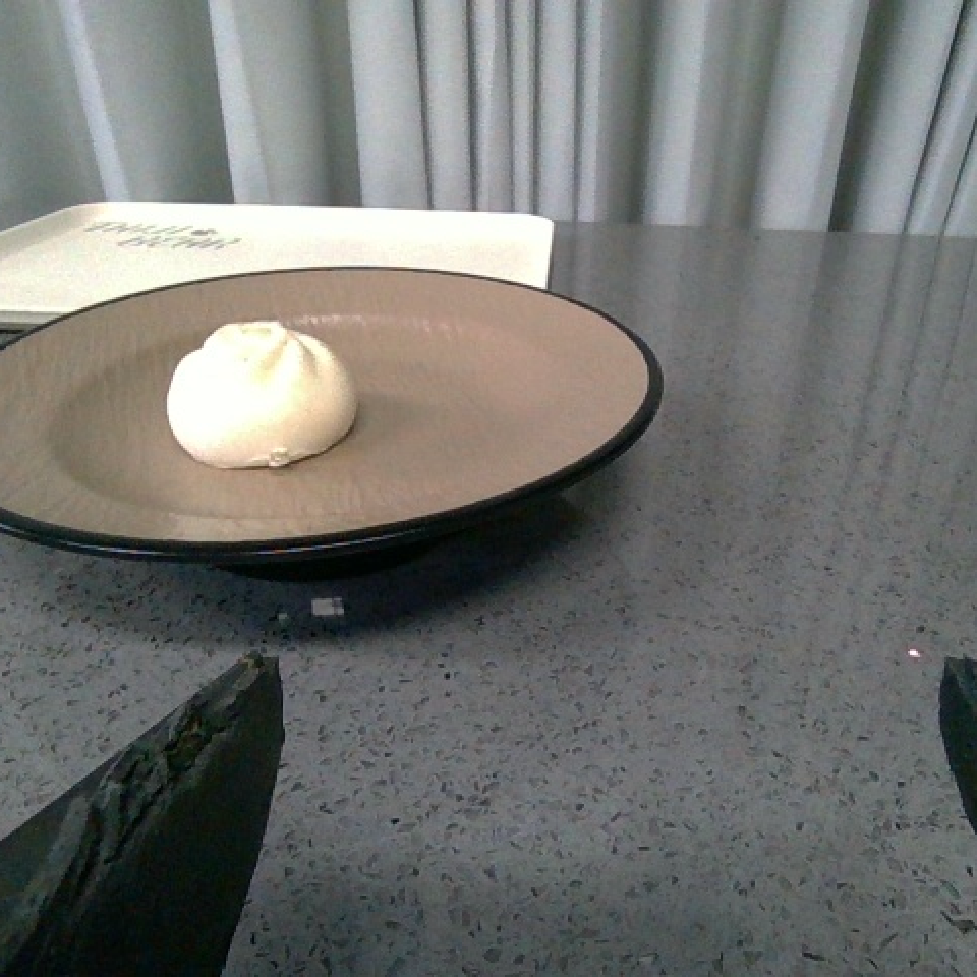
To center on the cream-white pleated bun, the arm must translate left.
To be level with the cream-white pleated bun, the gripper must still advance fifteen centimetres.
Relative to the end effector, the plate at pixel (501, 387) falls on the left.
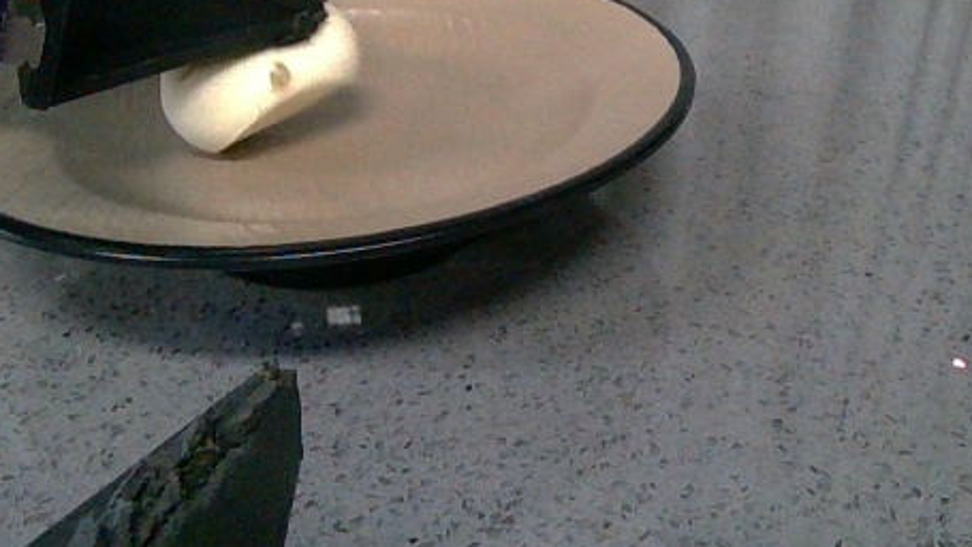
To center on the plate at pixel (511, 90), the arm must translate left.
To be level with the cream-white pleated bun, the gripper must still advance fourteen centimetres.
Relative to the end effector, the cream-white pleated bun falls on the left.
